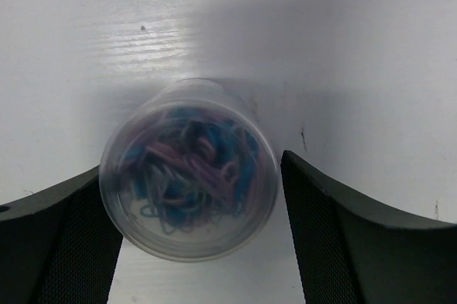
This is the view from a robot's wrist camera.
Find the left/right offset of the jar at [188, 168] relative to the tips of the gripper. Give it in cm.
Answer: Left: 0.4 centimeters.
